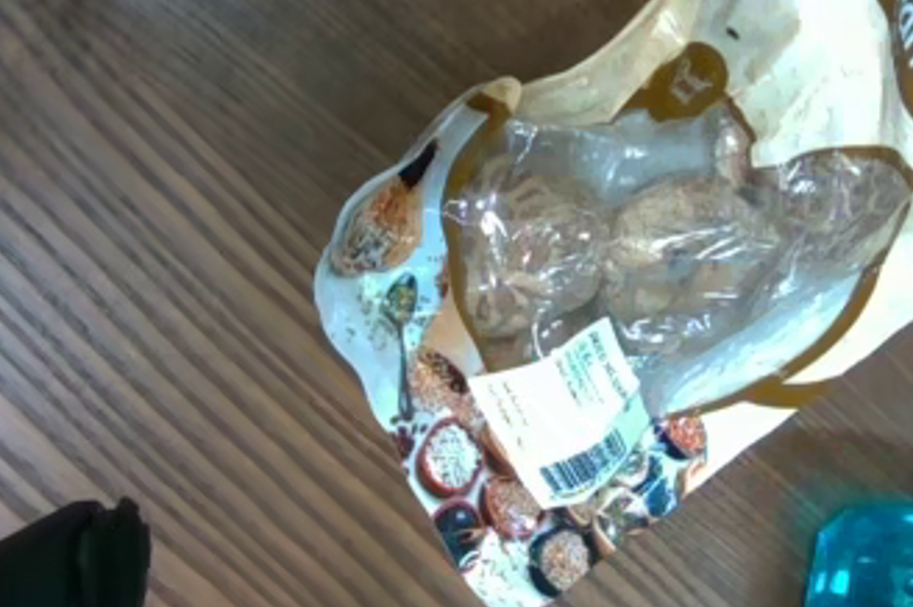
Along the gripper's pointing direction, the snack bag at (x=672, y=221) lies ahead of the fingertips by 126 mm.
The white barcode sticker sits 127 mm from the gripper's fingertips.
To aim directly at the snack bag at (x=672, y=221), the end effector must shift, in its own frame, down.
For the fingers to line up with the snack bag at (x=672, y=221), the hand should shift 22 mm to the right.
